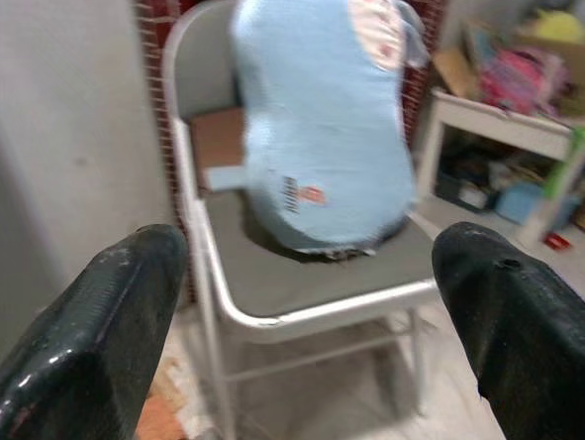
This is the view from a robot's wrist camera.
Q1. The surface at (39,7) further away than the surface at (465,420)? Yes or no?
A1. no

Q2. Looking at this photo, what's the depth of the surface at (374,62)? Use centimeters.
A2. 68.7cm

Q3. Which is further off, the surface at (347,437) or the surface at (532,275)?
A3. the surface at (347,437)

Q4. The surface at (36,207) — depth? Use centimeters.
A4. 75.4cm

